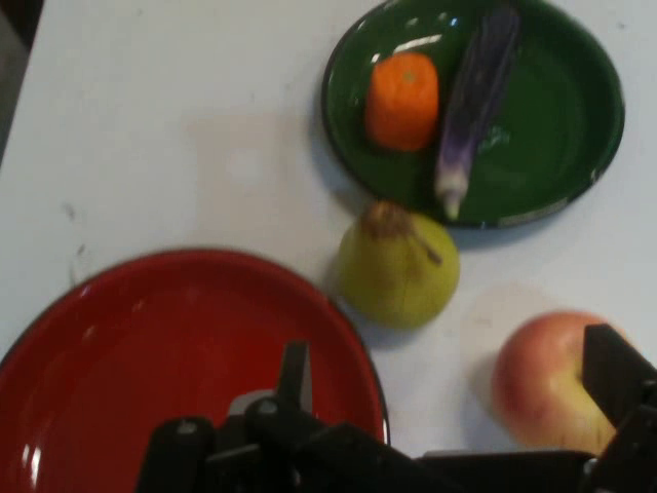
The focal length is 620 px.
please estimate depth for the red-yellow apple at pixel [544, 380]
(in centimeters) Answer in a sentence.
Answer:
The camera is separated from the red-yellow apple at pixel [544, 380] by 33.3 centimeters.
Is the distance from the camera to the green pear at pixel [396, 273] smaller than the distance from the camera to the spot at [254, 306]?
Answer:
Yep.
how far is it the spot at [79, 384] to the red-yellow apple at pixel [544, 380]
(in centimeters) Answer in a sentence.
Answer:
A string stretched from the spot at [79, 384] to the red-yellow apple at pixel [544, 380] would measure 28.1 centimeters.
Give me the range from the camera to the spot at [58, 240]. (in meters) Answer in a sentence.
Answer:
Looking through the camera, the spot at [58, 240] is about 0.450 meters away.
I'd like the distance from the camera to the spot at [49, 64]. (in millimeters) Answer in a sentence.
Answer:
From the lens, the spot at [49, 64] is about 523 millimeters away.
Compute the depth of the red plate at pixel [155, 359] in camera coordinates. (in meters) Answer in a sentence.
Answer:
The red plate at pixel [155, 359] has a depth from the camera of 0.406 meters.
